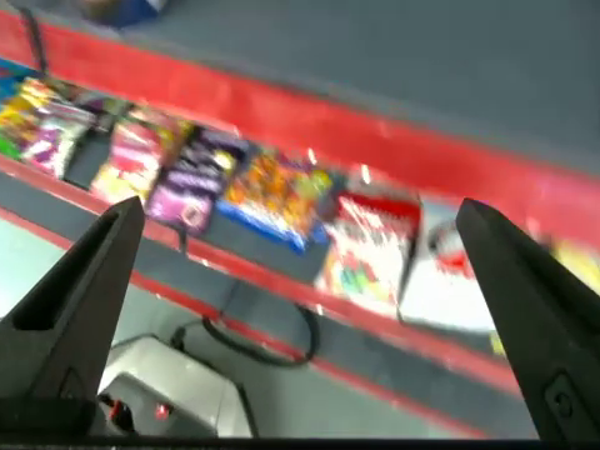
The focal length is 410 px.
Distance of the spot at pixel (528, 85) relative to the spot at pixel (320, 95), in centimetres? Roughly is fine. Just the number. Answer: 12
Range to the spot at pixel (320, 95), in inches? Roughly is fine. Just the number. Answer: 10
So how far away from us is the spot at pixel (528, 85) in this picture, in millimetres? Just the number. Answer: 252
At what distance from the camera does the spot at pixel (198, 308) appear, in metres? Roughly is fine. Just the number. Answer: 1.04
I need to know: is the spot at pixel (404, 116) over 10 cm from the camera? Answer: Yes.
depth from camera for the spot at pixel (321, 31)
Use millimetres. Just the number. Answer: 281
